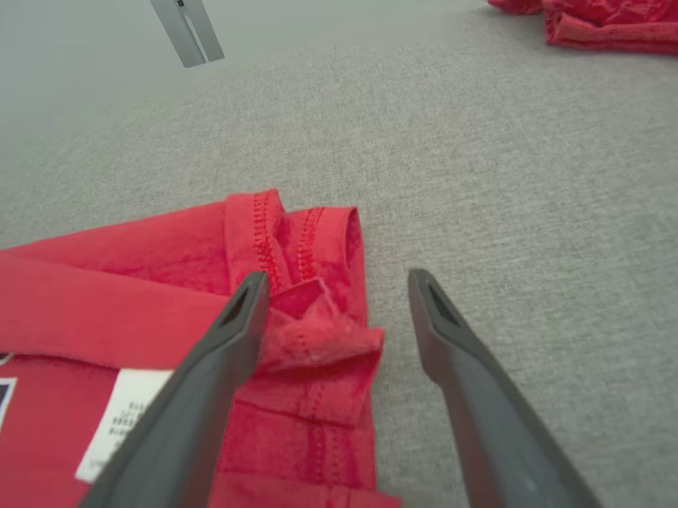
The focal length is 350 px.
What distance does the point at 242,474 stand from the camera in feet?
0.32

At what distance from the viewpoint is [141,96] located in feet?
0.95

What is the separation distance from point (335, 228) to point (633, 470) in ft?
0.34

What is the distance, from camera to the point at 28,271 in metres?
0.14

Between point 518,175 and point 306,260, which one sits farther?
point 518,175

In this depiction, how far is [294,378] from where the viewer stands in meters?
0.11

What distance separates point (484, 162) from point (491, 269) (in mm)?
57

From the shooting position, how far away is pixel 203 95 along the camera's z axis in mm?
259

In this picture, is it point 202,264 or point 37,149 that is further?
point 37,149

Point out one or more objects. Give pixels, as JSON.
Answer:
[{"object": "bunched red hem", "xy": [325, 331]}]

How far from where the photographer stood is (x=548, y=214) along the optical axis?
0.13m

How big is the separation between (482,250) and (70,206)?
0.22 meters

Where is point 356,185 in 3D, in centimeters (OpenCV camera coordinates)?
(0.8, -3.2, 16.1)

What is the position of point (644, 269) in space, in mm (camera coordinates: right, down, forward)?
(99, 5, 115)

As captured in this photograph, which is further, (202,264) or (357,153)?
(357,153)

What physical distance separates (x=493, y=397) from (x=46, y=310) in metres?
0.15

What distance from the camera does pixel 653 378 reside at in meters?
0.10

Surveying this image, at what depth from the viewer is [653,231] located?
4.81 inches
